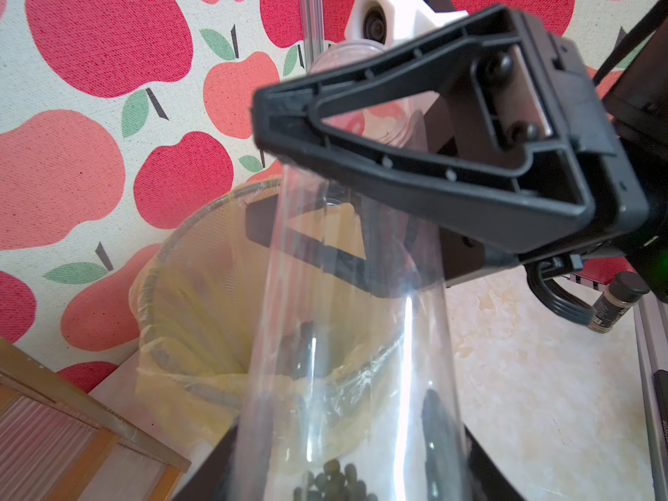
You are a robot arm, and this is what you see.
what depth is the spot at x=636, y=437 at The distance from the camera to the spot at x=636, y=437 is 0.358 m.
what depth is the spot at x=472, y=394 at The distance from the camera to the spot at x=472, y=394 is 0.408 m.
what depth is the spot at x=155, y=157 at The distance from the camera to the spot at x=155, y=157 is 0.448 m.
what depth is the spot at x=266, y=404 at The distance from the camera to the spot at x=266, y=404 is 0.069 m.
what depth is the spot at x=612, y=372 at The distance from the camera to the spot at x=612, y=372 is 0.415 m.
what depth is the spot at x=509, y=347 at The distance from the camera to the spot at x=509, y=347 is 0.454 m.
